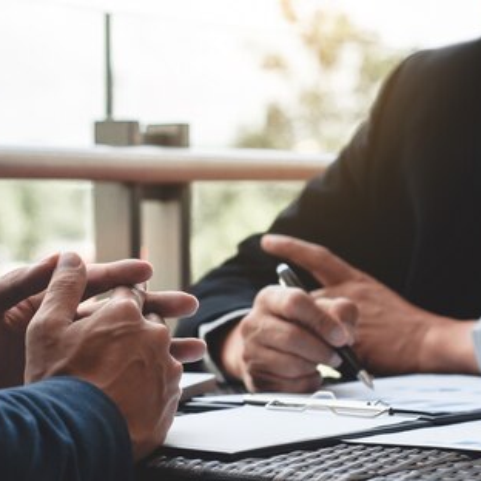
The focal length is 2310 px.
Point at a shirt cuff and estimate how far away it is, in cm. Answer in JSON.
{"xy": [215, 327], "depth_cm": 178.5}
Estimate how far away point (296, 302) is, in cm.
163.9
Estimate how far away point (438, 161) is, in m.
1.989
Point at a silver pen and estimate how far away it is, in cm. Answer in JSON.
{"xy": [339, 350], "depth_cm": 164.7}
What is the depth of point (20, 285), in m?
1.411
